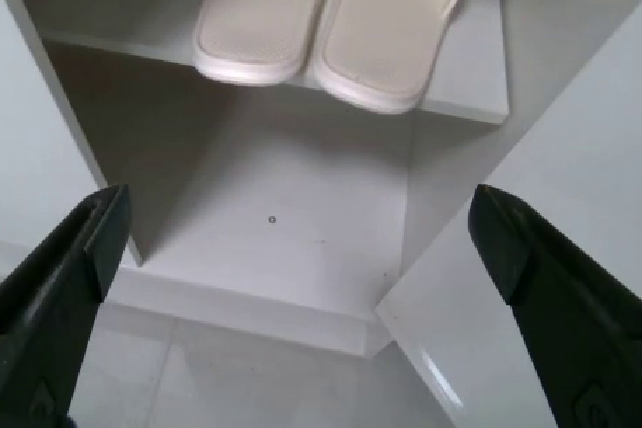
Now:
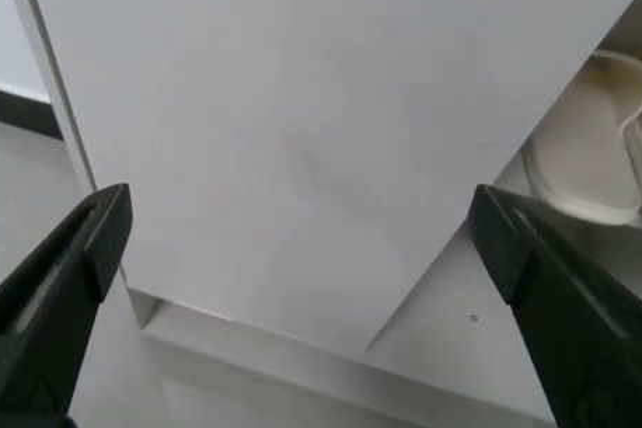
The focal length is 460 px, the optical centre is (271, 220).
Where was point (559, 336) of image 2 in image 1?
on the gripper
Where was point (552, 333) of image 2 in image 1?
on the gripper
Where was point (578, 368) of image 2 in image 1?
on the gripper
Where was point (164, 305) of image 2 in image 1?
out of view
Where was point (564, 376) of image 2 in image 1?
on the gripper
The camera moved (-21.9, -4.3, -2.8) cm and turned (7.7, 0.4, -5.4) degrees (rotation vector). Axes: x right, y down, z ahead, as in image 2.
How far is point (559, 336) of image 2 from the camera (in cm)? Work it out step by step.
Same point in image 1: it moves with the camera, so can't triangulate
Depth ≈ 9.2 cm
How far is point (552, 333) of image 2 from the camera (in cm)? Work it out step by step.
Same point in image 1: it moves with the camera, so can't triangulate
Depth ≈ 9.5 cm
